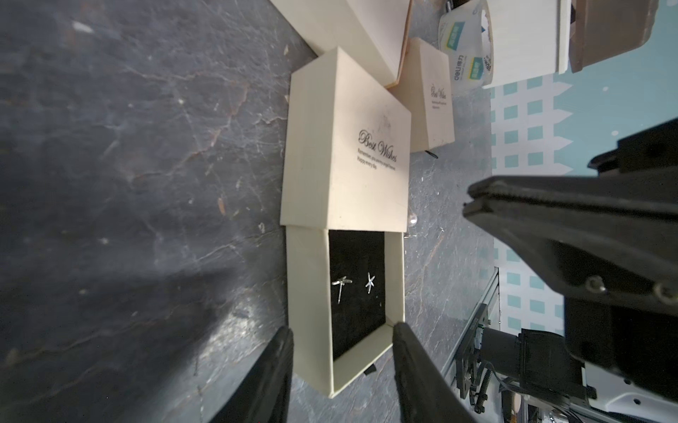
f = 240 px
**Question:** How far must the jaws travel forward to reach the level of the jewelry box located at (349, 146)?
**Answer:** Close to 2.1 inches.

